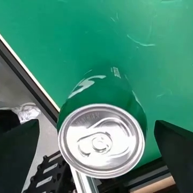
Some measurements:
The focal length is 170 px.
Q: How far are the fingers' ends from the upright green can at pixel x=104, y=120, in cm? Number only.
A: 0.7
